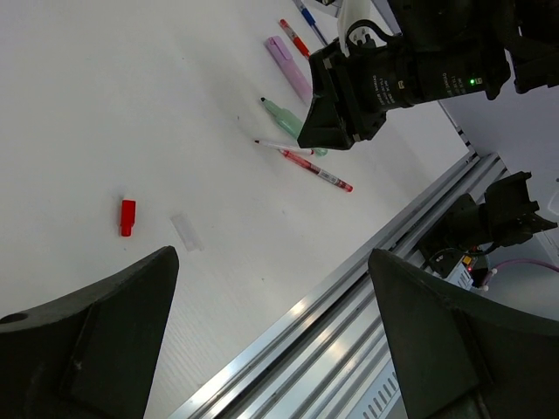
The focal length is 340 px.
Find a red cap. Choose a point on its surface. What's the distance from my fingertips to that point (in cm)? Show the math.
Where the fingertips would meet: at (276, 257), depth: about 14.9 cm
Red cap: at (128, 205), depth: about 32.2 cm
Ahead = object depth - fingertip depth = 32.2 - 14.9 = 17.3 cm
Right of the fingertips: about -14.3 cm
Down from the fingertips: about -2.6 cm
Total distance = sqrt(ahead^2 + right^2 + down^2) = sqrt(17.3^2 + (-14.3)^2 + (-2.6)^2) = 22.6 cm
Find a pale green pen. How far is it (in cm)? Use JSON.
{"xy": [284, 117], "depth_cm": 46.2}
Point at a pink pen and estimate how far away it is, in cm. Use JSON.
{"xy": [274, 44], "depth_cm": 49.8}
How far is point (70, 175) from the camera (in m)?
0.32
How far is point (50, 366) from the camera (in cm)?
6.5
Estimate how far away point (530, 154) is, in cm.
71.9
